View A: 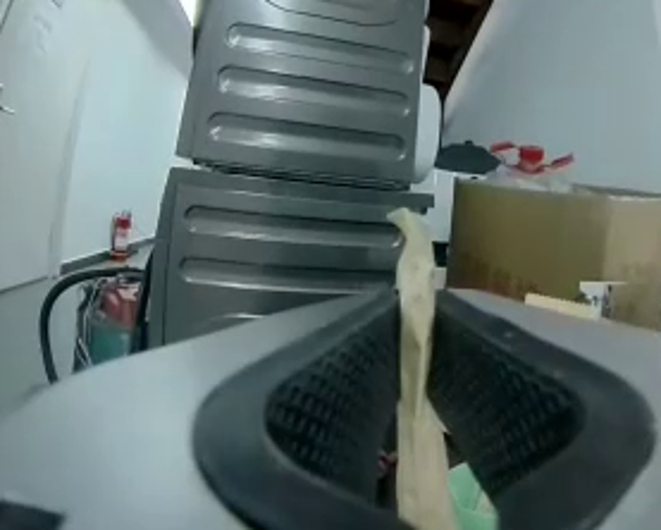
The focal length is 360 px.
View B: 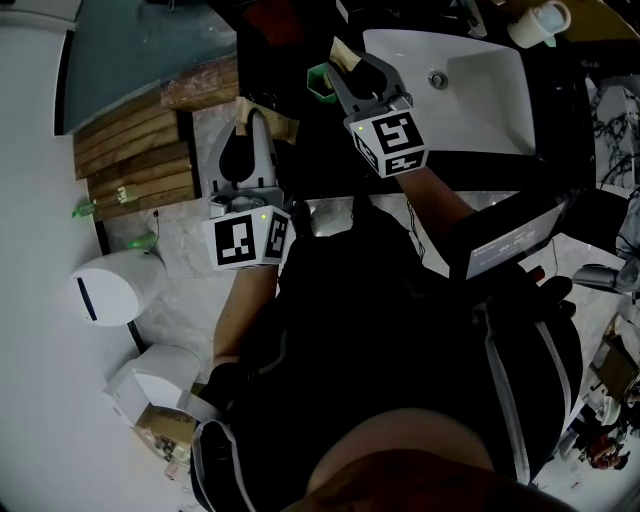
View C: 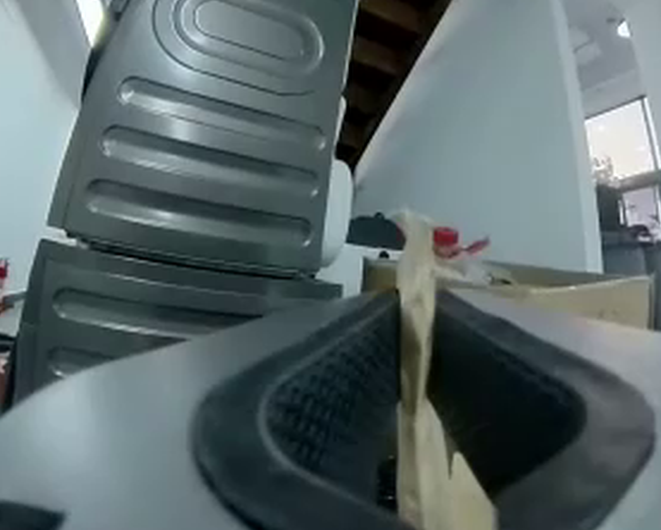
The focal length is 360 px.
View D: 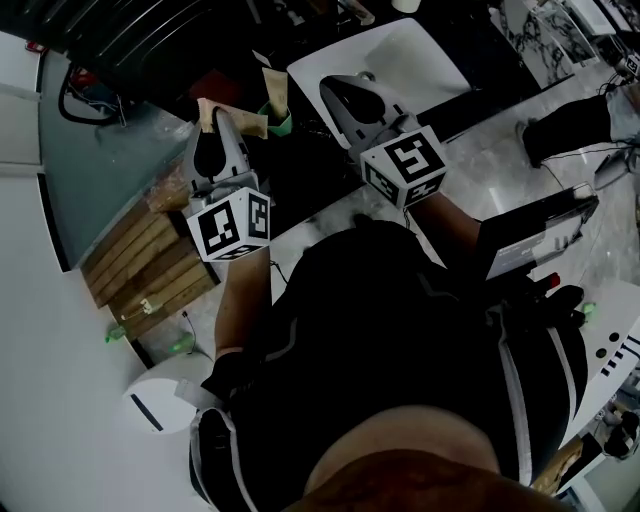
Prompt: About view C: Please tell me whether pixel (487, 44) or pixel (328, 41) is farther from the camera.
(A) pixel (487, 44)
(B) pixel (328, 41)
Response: (A)

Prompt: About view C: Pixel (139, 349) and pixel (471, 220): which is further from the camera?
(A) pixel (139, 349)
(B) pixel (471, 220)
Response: (B)

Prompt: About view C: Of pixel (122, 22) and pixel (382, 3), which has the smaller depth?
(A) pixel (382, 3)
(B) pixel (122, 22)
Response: (B)

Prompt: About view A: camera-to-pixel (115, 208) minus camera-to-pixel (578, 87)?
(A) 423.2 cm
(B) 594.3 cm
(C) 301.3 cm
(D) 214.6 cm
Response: (D)

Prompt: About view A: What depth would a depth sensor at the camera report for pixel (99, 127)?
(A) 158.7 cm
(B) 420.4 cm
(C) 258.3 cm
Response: (C)

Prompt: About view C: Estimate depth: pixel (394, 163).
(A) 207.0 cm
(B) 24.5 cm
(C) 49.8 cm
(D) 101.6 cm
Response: (A)

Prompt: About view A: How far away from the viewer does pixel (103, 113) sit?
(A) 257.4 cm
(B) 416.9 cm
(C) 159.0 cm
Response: (A)

